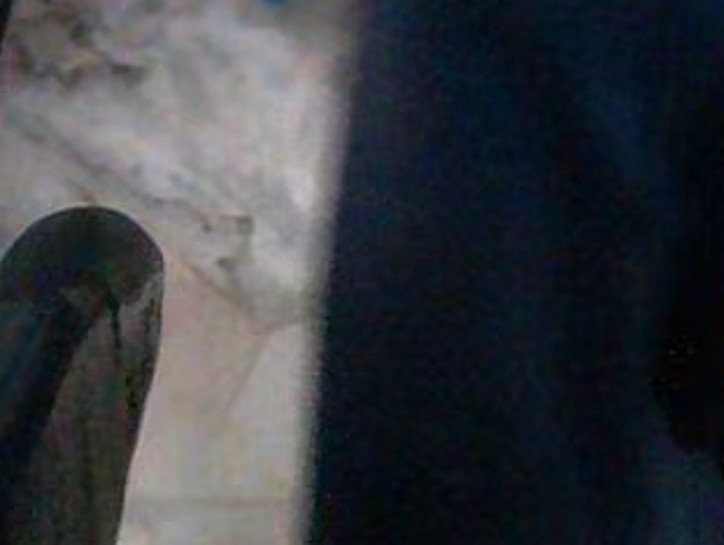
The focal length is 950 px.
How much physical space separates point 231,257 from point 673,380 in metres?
0.900

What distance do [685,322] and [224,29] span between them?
39.33 inches

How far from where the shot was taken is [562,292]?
0.251 feet

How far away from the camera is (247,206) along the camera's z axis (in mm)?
966

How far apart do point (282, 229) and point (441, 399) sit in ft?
2.854

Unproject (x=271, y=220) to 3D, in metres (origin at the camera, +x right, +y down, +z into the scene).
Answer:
(-0.092, -0.054, 0.947)

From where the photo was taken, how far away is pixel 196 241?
39.22 inches

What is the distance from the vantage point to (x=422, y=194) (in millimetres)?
74

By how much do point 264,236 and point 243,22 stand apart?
24.8cm

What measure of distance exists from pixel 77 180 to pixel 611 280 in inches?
43.48

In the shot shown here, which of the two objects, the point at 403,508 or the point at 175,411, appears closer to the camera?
the point at 403,508

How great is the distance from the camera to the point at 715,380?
0.268 feet

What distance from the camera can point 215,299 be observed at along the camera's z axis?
97.0 centimetres

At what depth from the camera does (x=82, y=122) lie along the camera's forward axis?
1.132 meters

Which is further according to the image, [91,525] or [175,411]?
[175,411]

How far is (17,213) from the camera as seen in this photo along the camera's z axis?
3.838 feet

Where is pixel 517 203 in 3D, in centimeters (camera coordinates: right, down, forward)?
(1.2, -0.6, 7.4)

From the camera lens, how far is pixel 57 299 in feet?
0.250

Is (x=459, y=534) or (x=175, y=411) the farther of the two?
(x=175, y=411)

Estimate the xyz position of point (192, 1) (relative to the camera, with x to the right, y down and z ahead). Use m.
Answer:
(-0.197, -0.314, 1.064)
